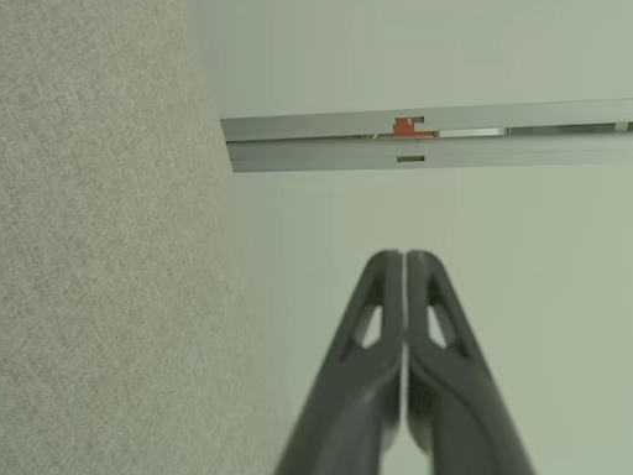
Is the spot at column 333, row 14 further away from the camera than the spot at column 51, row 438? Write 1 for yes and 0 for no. 1
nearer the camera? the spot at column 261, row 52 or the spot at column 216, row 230 The spot at column 216, row 230.
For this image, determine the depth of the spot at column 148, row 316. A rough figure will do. Around 307 millimeters.
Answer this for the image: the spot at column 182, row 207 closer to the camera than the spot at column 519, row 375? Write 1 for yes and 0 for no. 1
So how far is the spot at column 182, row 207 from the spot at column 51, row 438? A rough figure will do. Around 150 millimeters.
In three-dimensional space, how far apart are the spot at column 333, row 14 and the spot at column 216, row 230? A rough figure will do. Around 374 millimeters.
